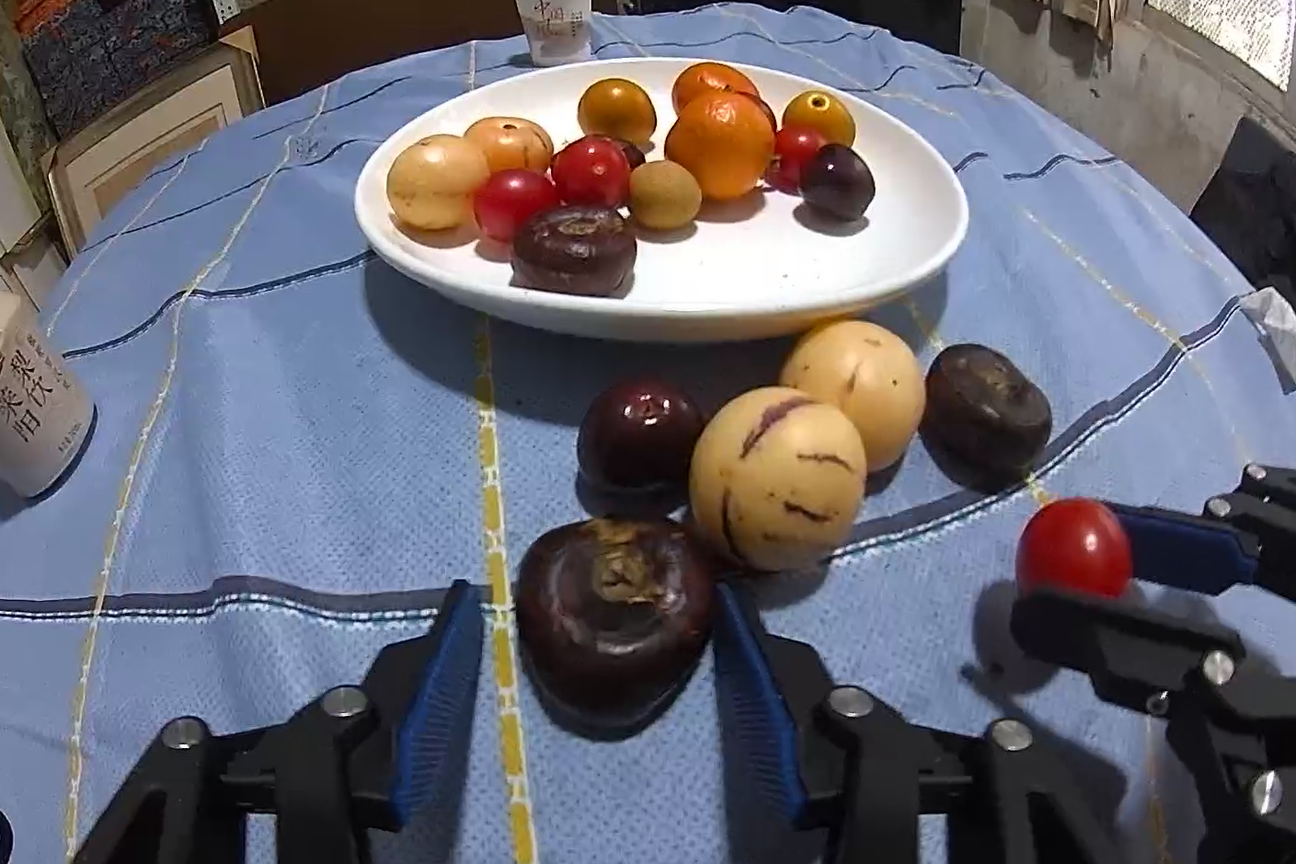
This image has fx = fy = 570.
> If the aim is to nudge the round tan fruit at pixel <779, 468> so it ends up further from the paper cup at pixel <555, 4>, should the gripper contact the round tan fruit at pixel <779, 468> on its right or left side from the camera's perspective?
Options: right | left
left
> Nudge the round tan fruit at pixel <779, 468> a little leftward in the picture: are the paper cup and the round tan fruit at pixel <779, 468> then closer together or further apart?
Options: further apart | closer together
closer together
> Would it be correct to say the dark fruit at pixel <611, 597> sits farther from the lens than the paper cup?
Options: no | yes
no
